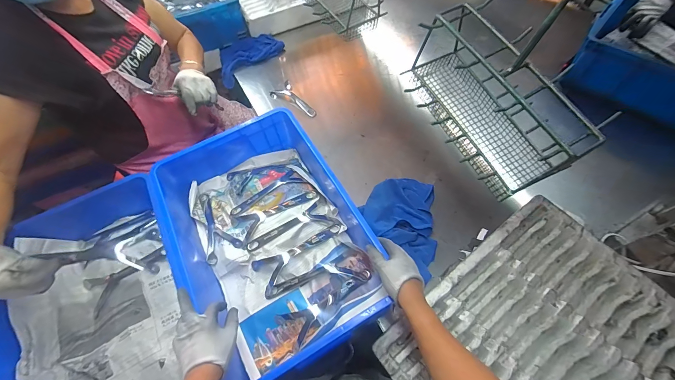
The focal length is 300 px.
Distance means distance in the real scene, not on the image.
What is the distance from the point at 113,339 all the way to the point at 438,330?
601 millimetres

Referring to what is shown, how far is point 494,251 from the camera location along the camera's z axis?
66.3 cm

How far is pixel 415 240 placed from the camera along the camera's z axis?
759 mm

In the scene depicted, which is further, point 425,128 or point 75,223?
point 425,128

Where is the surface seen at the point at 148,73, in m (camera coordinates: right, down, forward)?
(-0.451, -0.279, 0.709)

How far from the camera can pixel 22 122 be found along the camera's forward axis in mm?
603

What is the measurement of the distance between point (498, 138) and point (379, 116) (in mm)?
456

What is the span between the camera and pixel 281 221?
28.16 inches

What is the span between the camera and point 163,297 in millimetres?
621

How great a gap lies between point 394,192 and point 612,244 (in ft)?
1.736

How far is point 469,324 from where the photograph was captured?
57.7 cm

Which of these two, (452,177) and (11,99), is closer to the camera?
(11,99)

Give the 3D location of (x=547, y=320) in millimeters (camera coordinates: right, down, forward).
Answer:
(421, 262, 596)

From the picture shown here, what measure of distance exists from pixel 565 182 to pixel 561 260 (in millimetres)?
278

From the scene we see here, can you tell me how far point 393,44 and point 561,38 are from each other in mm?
987

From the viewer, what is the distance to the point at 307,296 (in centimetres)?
63.1

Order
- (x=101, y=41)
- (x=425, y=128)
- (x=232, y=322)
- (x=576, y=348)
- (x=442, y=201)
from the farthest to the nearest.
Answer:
1. (x=425, y=128)
2. (x=442, y=201)
3. (x=101, y=41)
4. (x=576, y=348)
5. (x=232, y=322)

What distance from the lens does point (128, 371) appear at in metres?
0.547

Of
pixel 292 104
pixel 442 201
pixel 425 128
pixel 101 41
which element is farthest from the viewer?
pixel 292 104

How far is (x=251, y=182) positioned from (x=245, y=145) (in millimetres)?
101

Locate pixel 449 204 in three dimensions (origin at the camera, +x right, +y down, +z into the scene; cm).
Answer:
(31.2, 4.1, 82.6)

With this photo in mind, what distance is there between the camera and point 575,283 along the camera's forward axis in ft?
2.162

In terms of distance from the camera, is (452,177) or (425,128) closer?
(452,177)
